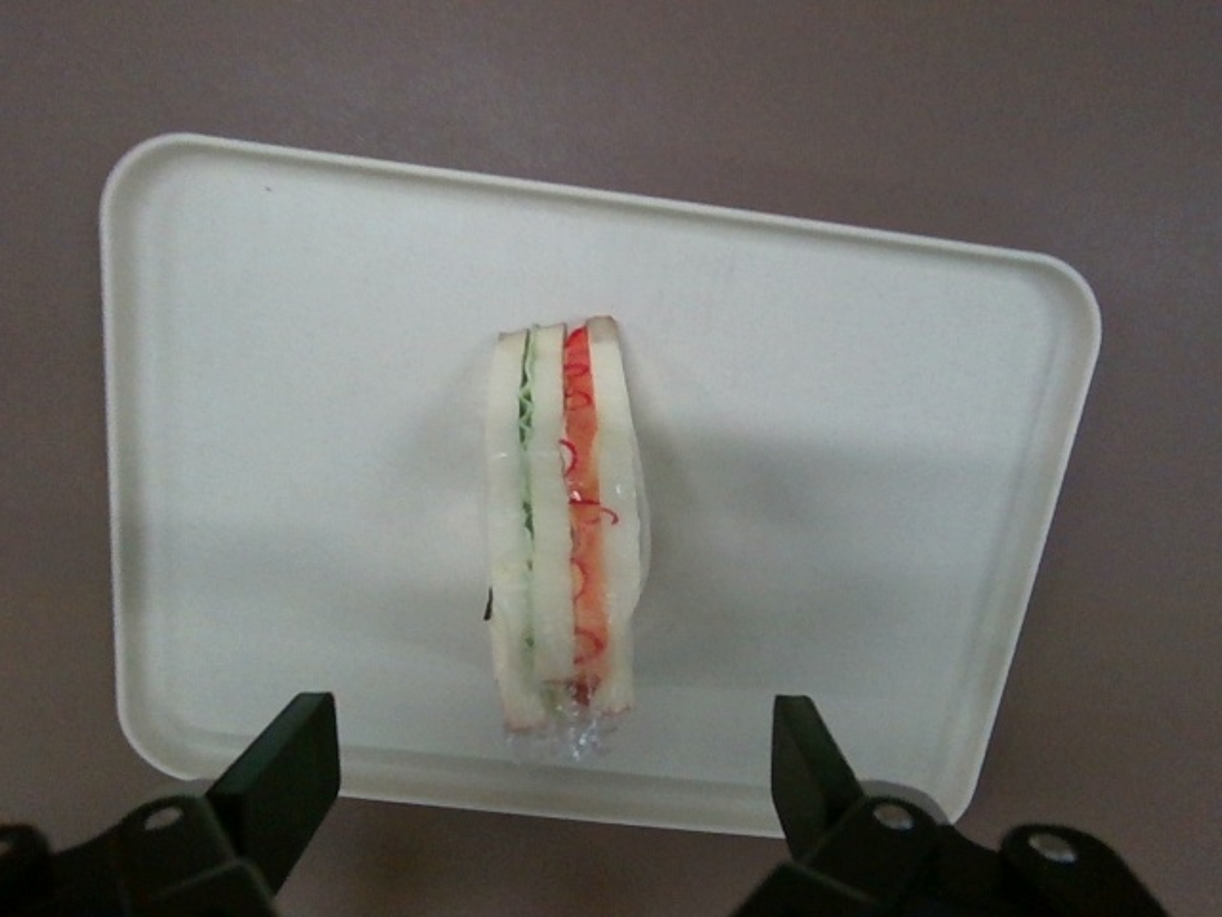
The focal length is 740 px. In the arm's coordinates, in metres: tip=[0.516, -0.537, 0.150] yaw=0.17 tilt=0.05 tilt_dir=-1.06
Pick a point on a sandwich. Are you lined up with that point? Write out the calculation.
Sandwich: at (562, 526)
Going straight down, the gripper lands at: (572, 583)
Error right in the picture ≈ -0.003 m
Error up in the picture ≈ 0.018 m
Picture right, in the arm's axes = (cos(yaw), sin(yaw)) = (cos(0.17), sin(0.17)) = (0.986, 0.169)
Picture up, in the arm's axes = (-sin(yaw), cos(yaw)) = (-0.169, 0.986)
Move = error right × picture right + error up × picture up = -0.003 × (0.986, 0.169) + 0.018 × (-0.169, 0.986) = (-0.006, 0.017) m
Target = tip + move = (0.516, -0.537) + (-0.006, 0.017) = (0.510, -0.520) m
Length of the move = √((-0.006)² + 0.017²) = 0.018 m
Lined up (within 0.02 m)? 0.018 < 0.02, so yes
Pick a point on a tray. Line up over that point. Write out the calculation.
Tray: at (860, 438)
Going straight down, the gripper lands at: (572, 583)
Error right in the picture ≈ 0.114 m
Error up in the picture ≈ 0.032 m
Picture right, in the arm's axes = (cos(yaw), sin(yaw)) = (cos(0.17), sin(0.17)) = (0.986, 0.169)
Picture up, in the arm's axes = (-sin(yaw), cos(yaw)) = (-0.169, 0.986)
Move = error right × picture right + error up × picture up = 0.114 × (0.986, 0.169) + 0.032 × (-0.169, 0.986) = (0.107, 0.051) m
Target = tip + move = (0.516, -0.537) + (0.107, 0.051) = (0.623, -0.486) m
Length of the move = √(0.107² + 0.051²) = 0.119 m
Lined up to begin with (within 0.02 m)? 0.119 ≥ 0.02, so no
